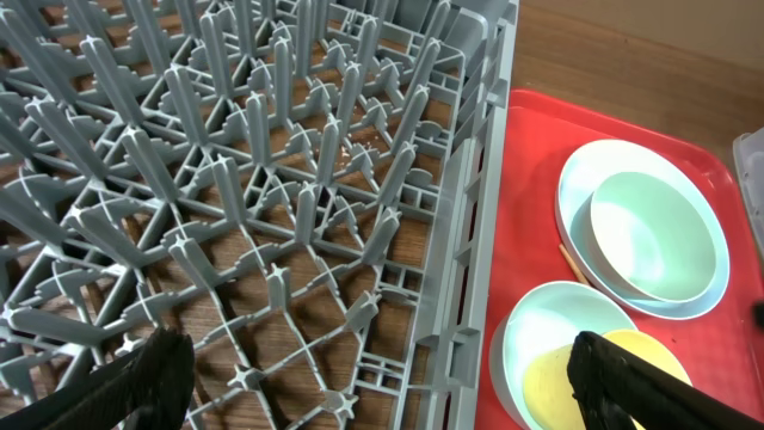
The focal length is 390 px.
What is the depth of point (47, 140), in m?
0.29
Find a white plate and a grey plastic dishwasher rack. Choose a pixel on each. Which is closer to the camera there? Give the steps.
White plate: pixel (605, 157), depth: about 40.4 cm
Grey plastic dishwasher rack: pixel (102, 135), depth: about 29.2 cm
Comparison: 29.2 < 40.4
Closer to the camera: grey plastic dishwasher rack
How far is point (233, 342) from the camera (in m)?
0.26
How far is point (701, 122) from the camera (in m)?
0.48
